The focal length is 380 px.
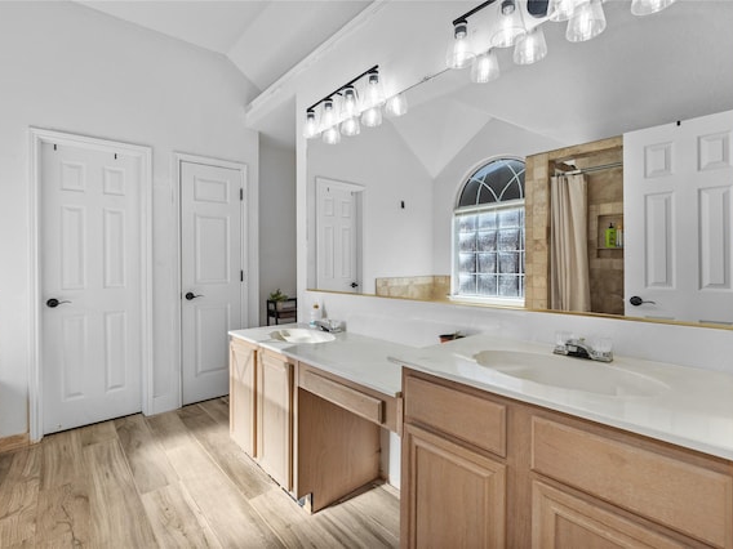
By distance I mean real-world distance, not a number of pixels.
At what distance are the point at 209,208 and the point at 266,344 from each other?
69.5 inches

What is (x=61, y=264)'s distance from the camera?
2638 mm

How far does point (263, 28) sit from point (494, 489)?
3232 millimetres

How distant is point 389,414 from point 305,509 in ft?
2.95

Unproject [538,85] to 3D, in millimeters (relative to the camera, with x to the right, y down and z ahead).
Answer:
(655, -721, 1492)

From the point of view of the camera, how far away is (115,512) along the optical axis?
1.82 m

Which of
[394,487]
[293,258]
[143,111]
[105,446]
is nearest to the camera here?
[394,487]

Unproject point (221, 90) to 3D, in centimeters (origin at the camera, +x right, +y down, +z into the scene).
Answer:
(-127, -161, 331)

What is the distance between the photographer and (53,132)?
2.54m

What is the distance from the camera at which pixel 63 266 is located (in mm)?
2649

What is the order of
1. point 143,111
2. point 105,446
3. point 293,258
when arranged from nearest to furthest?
point 105,446, point 143,111, point 293,258

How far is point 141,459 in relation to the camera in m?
2.31

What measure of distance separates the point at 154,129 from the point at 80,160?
1.89 ft

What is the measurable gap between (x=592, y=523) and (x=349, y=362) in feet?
3.26

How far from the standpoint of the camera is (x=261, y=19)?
2829mm

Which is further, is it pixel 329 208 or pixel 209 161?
pixel 209 161

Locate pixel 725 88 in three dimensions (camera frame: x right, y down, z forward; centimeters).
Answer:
(99, -52, 110)

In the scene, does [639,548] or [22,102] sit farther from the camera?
[22,102]

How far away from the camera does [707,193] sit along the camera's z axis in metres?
1.13

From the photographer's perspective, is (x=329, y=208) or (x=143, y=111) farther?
(x=143, y=111)

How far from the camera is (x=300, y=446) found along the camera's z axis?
1.85 m

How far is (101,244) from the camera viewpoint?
2.80 meters

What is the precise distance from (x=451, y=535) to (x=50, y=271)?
9.67ft
